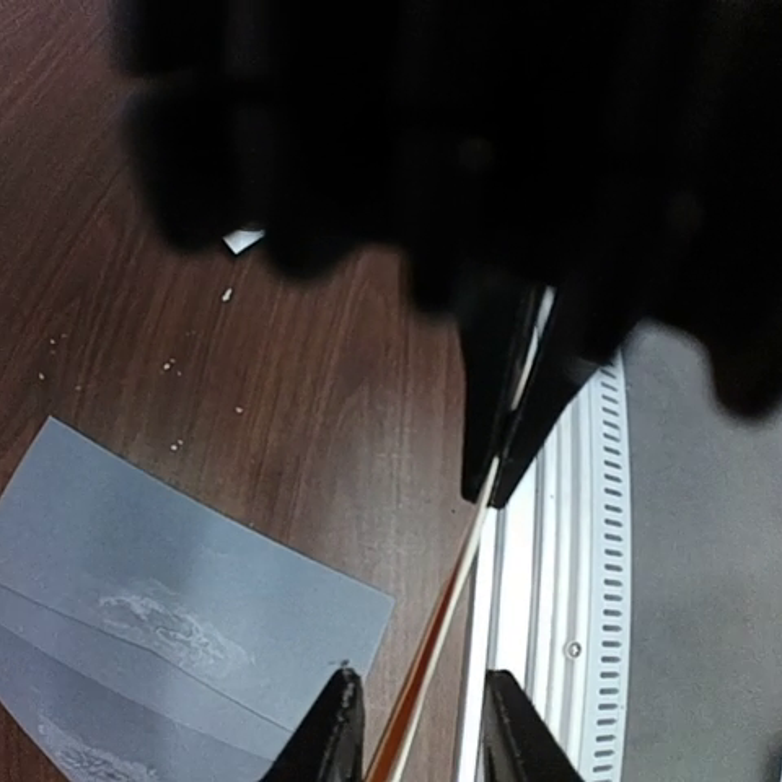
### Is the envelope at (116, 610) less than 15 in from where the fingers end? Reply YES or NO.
YES

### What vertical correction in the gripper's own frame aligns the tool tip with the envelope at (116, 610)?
down 4.1 in

